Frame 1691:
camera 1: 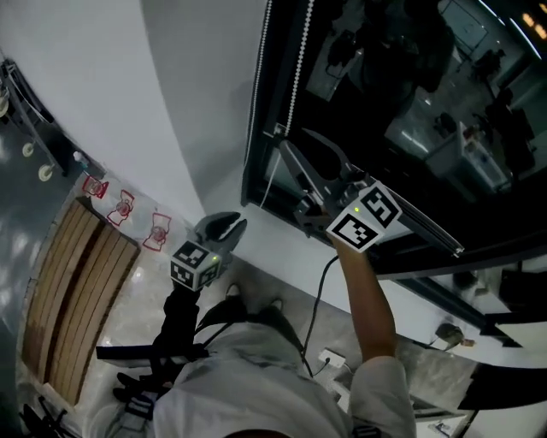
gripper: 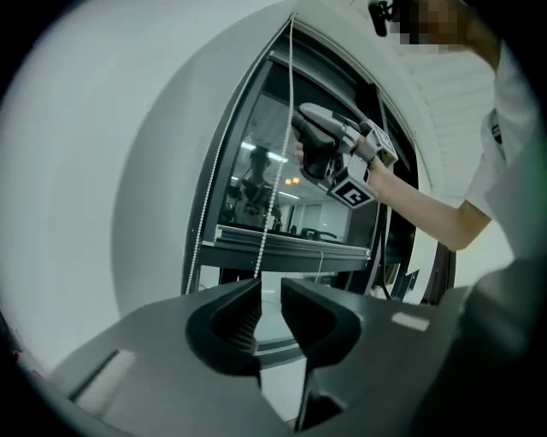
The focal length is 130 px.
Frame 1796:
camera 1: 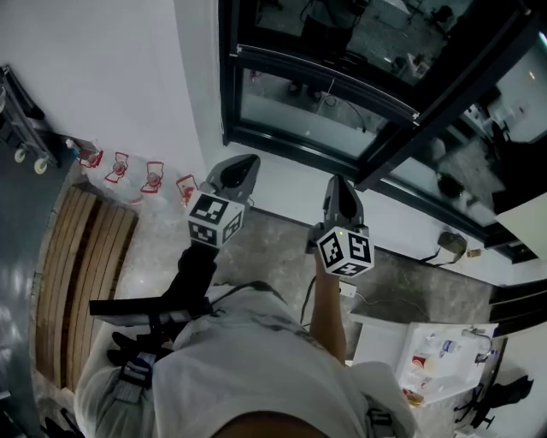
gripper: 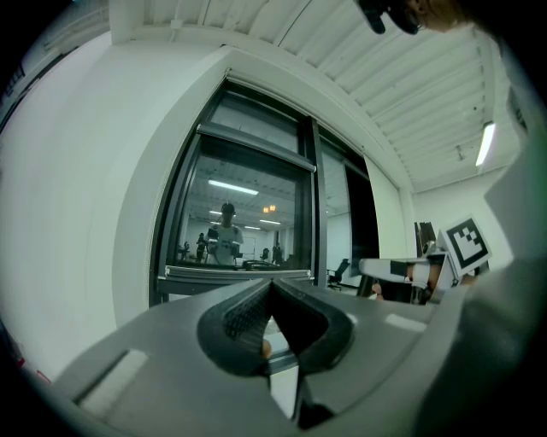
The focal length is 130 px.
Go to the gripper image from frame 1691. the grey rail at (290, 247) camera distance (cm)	40.4
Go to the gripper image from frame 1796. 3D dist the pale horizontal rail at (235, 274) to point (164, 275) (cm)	29.0
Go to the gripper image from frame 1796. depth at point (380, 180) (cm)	140.8
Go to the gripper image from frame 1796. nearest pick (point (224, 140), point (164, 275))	point (164, 275)
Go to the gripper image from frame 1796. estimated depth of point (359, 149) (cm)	126.6
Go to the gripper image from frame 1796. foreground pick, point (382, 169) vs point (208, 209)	point (208, 209)
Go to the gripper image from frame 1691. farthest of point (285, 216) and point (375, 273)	point (375, 273)
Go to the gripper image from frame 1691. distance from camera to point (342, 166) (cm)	17.2
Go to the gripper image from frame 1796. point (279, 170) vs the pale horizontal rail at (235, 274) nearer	pale horizontal rail at (235, 274)
